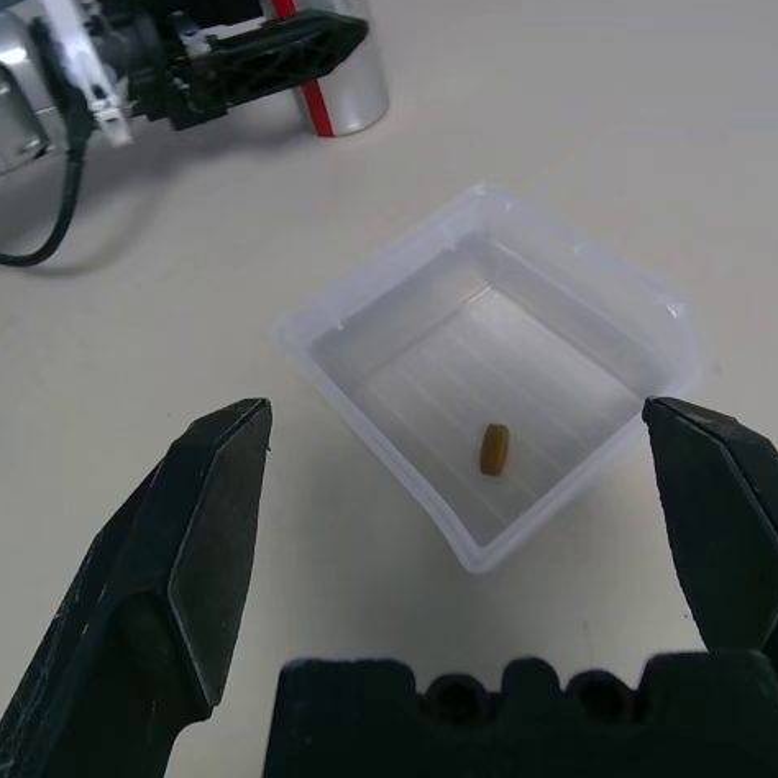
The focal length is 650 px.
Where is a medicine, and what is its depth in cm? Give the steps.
Position in the image: (494, 448)
Opposite edges: (491, 475), (496, 424)
Apparent size = sqrt((496 - 491)^2 + (475 - 424)^2) = 51 px
True size: about 1.9 cm
Distance = focal length * true size / apparent size = 650 * 1.9 / 51 = 24.2 cm
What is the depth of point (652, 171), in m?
0.34
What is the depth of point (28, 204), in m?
0.43
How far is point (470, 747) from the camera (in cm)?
5.6
